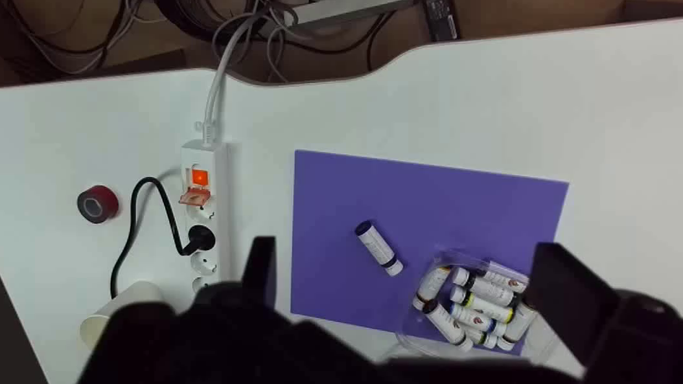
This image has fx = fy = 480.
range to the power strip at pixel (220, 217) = 634 mm
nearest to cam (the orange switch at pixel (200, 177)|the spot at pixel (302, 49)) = the orange switch at pixel (200, 177)
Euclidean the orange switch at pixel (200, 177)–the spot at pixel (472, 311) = 392 mm
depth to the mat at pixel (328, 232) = 641 mm
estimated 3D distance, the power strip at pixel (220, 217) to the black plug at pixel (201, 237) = 37 mm
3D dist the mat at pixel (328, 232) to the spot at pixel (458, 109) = 230 mm
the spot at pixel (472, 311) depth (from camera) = 621 mm
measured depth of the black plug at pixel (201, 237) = 626 mm
